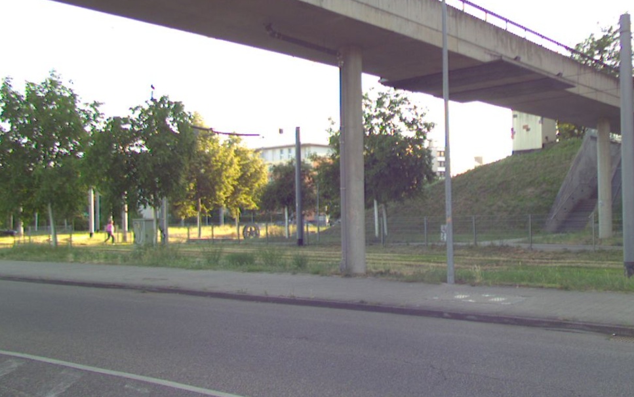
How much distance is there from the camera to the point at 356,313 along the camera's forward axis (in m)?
11.1

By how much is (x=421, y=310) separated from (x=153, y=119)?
16.4 meters

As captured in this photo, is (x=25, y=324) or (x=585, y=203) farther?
(x=585, y=203)

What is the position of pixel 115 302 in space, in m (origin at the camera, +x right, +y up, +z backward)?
(-3.99, -2.03, -13.34)

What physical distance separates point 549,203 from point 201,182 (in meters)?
29.0

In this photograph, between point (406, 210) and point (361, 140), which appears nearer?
point (361, 140)

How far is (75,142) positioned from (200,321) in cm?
2021

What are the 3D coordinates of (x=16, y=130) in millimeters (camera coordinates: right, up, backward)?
(-12528, 2769, -28605)

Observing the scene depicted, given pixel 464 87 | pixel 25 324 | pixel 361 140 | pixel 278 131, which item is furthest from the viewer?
pixel 278 131

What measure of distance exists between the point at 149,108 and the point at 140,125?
920 millimetres

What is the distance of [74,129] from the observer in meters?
28.5

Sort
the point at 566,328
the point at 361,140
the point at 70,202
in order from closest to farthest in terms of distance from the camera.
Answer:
the point at 566,328, the point at 361,140, the point at 70,202

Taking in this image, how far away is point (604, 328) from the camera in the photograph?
8.84 metres

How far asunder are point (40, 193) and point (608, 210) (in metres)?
27.2

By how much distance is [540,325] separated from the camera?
9.43 meters

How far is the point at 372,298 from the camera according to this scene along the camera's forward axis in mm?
12467

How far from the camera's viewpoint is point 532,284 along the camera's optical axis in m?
13.1

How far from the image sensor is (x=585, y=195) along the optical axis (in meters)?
41.0

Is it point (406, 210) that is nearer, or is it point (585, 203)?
point (585, 203)

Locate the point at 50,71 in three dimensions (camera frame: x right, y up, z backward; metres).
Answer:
(-11.16, 5.22, -28.74)

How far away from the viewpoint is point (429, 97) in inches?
964

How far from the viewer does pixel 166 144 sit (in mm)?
23528

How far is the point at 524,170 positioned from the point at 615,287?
31.8m
